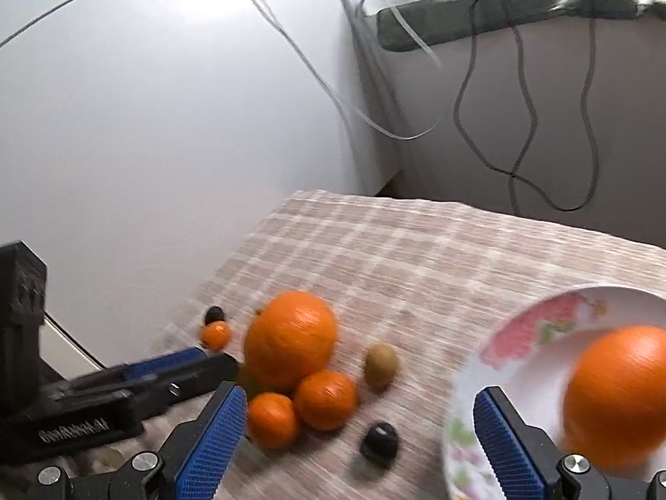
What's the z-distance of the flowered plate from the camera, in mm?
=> About 192 millimetres from the camera.
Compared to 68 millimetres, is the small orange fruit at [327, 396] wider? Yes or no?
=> No.
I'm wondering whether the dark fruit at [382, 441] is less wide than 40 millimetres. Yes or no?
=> Yes.
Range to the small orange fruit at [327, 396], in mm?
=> The depth is 213 millimetres.
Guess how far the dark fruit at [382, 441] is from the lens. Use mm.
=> Its depth is about 191 millimetres.
